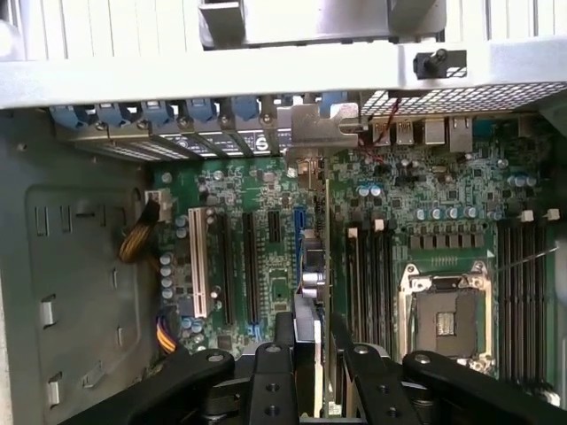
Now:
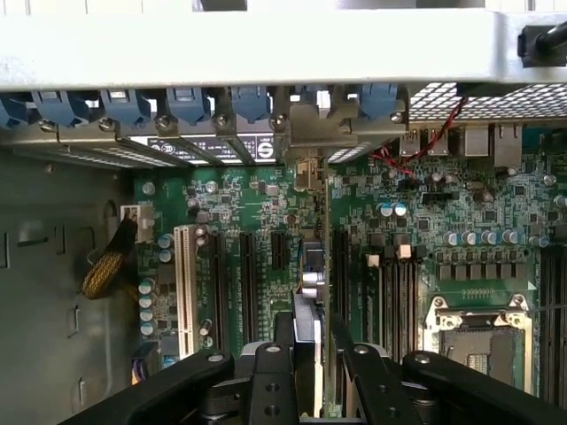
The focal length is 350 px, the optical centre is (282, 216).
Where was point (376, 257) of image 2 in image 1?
[355, 229]
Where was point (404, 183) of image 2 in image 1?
[378, 168]
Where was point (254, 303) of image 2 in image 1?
[256, 271]
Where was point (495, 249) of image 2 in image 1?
[458, 223]
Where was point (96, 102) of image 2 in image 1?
[134, 108]
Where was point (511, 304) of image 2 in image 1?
[473, 269]
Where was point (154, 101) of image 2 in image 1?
[176, 106]
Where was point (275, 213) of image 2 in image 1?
[272, 196]
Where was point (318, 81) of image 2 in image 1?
[285, 92]
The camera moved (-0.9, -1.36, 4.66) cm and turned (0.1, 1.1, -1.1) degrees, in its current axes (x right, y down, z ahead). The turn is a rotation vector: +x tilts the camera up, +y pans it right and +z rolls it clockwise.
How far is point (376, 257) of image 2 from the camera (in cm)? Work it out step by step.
Same point in image 1: (355, 229)
Lens distortion: small
Without the rotation = (355, 229) rotated by (-0.1, -1.1, 1.1) degrees = (348, 231)
Disparity in x = 348 - 376 = -28 px
Pixels from centre = 348 - 282 = 66 px
Depth = (focal length * move right - pixels from centre * move ahead) / disparity = (350 * (-0.9) - 66 * 4.66) / (-28) = (-315 - 307.56) / (-28) = -622.56 / (-28) = 22.2 cm
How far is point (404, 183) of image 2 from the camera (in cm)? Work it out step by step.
Same point in image 1: (378, 168)
Lens distortion: small
Without the rotation = (378, 168) rotated by (-0.1, -1.1, 1.1) degrees = (372, 171)
Disparity in x = 372 - 404 = -32 px
Pixels from centre = 372 - 282 = 90 px
Depth = (focal length * move right - pixels from centre * move ahead) / disparity = (350 * (-0.9) - 90 * 4.66) / (-32) = (-315 - 419.4) / (-32) = -734.4 / (-32) = 22.9 cm
